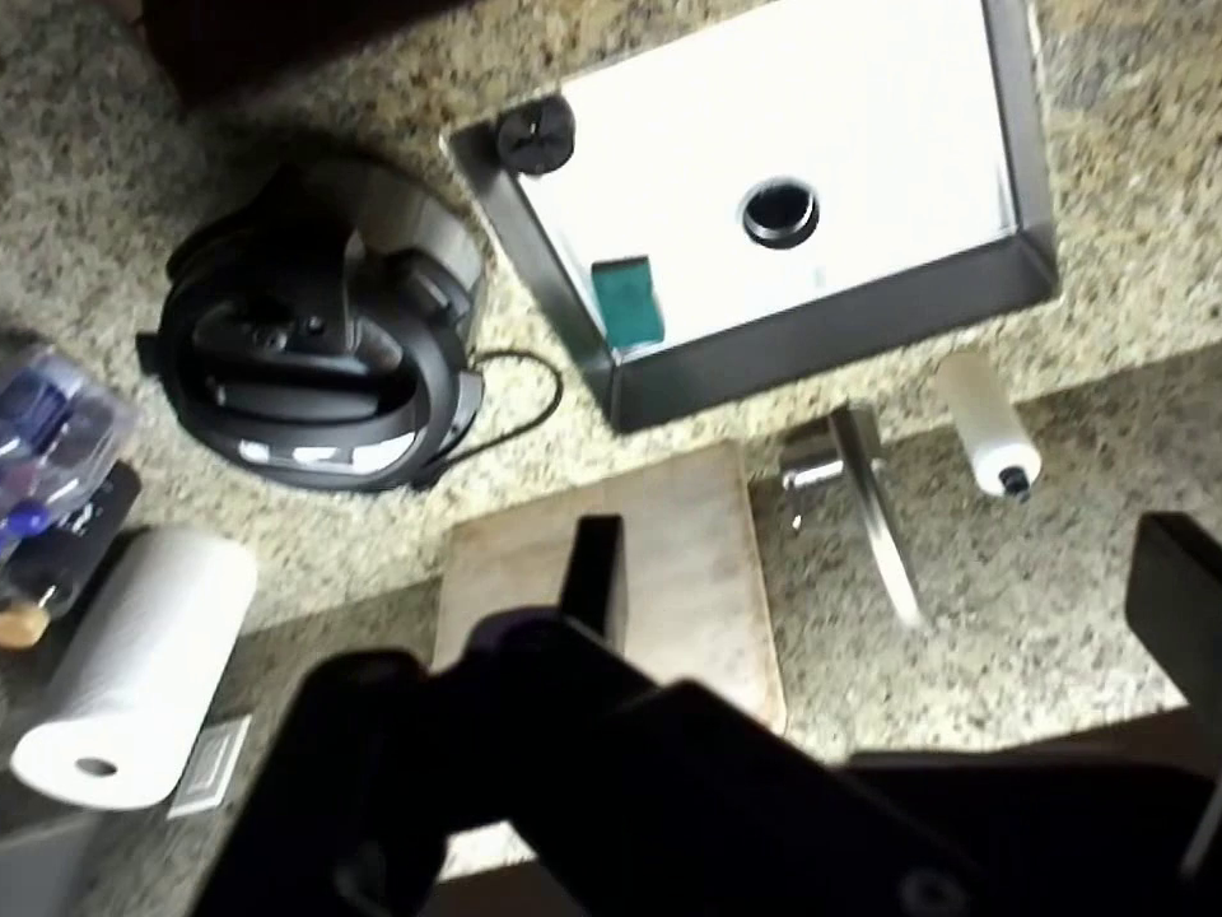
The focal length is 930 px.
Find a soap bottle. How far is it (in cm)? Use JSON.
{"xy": [990, 427], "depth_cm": 97.2}
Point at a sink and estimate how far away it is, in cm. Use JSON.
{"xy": [819, 307], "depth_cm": 116.1}
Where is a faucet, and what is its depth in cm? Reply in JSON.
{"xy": [876, 522], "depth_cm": 75.8}
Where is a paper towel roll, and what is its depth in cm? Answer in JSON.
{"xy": [139, 675], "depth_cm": 100.4}
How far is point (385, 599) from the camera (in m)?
1.23
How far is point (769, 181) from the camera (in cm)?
107.9
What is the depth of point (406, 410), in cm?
72.9
